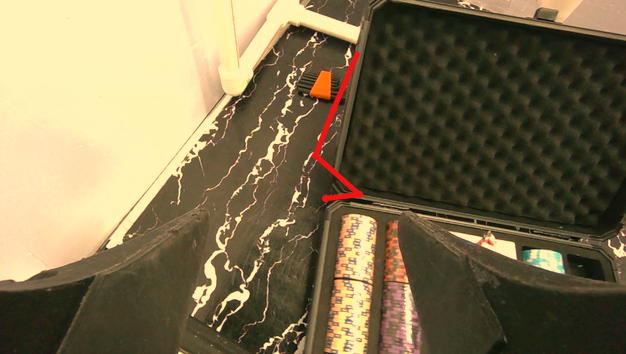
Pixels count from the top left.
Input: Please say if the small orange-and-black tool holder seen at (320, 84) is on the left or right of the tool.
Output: Right.
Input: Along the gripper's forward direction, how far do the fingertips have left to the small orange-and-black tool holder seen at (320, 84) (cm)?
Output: 34.3 centimetres.
